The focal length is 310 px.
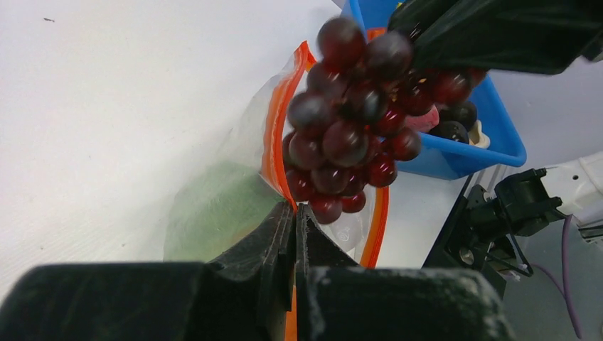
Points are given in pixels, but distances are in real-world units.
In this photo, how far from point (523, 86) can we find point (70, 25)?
87.1 centimetres

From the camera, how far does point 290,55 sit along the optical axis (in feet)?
1.953

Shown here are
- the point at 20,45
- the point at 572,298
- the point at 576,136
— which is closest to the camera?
the point at 20,45

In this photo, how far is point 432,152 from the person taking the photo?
0.479m

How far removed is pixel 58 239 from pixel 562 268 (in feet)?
2.622

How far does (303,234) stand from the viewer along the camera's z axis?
102mm

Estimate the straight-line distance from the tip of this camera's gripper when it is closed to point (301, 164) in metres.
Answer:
0.022

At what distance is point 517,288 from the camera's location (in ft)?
1.749

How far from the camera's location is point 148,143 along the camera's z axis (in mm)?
397

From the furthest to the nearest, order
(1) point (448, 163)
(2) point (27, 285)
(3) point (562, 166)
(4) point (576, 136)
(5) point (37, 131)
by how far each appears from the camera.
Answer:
(4) point (576, 136)
(1) point (448, 163)
(3) point (562, 166)
(5) point (37, 131)
(2) point (27, 285)

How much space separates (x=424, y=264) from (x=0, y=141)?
1.864ft

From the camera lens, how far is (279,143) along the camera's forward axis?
14.7 cm

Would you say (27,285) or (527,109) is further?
(527,109)

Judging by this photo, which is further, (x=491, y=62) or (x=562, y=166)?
(x=562, y=166)

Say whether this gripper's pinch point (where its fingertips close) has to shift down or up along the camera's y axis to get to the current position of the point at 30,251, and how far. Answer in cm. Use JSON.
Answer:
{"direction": "down", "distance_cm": 5.9}

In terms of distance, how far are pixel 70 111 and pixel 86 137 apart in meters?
0.042

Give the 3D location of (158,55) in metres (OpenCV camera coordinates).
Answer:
(-0.225, -0.182, 0.470)

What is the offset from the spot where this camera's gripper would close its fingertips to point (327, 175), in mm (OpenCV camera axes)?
(15, -16, 3)

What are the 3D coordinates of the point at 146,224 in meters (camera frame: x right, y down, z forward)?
(-0.182, 0.058, 0.350)

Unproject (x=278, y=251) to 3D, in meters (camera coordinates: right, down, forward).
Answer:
(-0.008, 0.022, 0.089)

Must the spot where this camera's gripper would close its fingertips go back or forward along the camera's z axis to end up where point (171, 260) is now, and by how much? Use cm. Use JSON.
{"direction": "forward", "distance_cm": 18.7}

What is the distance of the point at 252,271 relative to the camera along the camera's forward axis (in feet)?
0.220

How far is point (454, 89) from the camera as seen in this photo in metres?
0.146

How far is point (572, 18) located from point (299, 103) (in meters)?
0.123

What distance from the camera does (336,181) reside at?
0.153 metres

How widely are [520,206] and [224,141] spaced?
1.483 feet

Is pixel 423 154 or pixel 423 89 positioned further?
pixel 423 154
